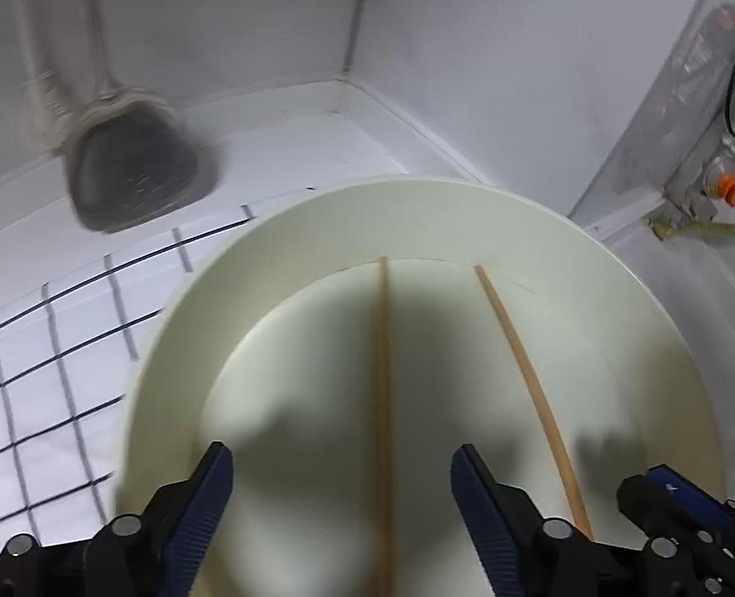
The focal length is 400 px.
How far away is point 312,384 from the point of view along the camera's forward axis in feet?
0.601

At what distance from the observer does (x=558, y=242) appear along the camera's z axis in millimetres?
219

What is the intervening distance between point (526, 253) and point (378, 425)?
14.0cm

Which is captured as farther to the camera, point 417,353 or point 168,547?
point 417,353

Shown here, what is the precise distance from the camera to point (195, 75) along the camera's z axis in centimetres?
27.3

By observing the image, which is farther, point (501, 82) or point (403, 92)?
point (403, 92)

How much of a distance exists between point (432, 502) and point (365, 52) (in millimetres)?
375

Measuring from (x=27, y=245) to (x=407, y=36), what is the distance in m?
0.353

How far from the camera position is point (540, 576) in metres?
0.059

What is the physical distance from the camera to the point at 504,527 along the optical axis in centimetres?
7.2

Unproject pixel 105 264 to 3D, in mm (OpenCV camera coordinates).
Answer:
(-159, -25, 203)

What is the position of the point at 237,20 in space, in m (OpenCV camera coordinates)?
(-0.101, -0.235, 0.255)

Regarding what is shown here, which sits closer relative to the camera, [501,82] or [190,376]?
[190,376]

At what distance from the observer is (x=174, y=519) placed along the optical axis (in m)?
0.068

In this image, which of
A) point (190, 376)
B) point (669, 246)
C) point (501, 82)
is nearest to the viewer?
point (190, 376)

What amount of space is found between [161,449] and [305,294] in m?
0.112

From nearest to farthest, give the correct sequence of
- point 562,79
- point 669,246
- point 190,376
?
point 190,376 → point 562,79 → point 669,246

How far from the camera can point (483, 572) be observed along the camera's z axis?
14.4 cm

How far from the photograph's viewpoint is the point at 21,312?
0.175 metres

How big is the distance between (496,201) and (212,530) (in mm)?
207

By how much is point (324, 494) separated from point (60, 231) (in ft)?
0.903

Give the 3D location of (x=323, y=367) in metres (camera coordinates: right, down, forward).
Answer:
(-0.021, 0.034, 0.189)

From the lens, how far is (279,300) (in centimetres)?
19.9
